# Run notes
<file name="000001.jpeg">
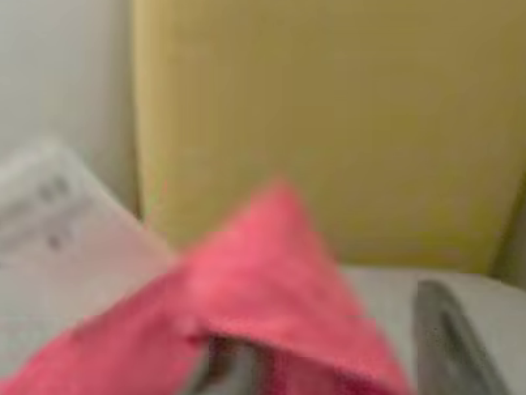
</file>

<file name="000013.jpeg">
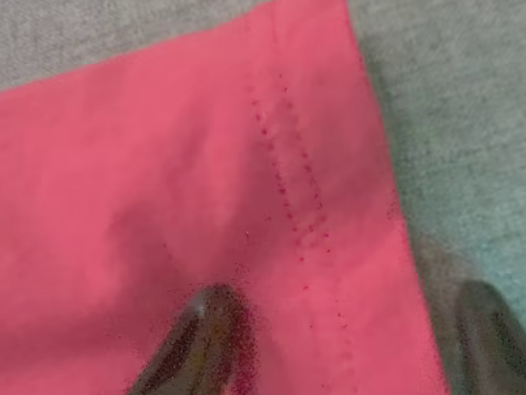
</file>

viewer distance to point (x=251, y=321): 4 inches
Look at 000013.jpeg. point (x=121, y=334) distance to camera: 4 inches
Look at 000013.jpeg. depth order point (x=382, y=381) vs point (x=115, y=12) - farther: Point (x=115, y=12)
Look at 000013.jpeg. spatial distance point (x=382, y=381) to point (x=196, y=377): 1 inch
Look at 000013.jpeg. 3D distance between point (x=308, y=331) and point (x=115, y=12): 3 inches
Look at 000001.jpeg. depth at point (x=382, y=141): 18 inches
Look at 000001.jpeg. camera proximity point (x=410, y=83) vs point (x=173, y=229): Point (x=410, y=83)
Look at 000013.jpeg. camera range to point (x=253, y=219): 4 inches
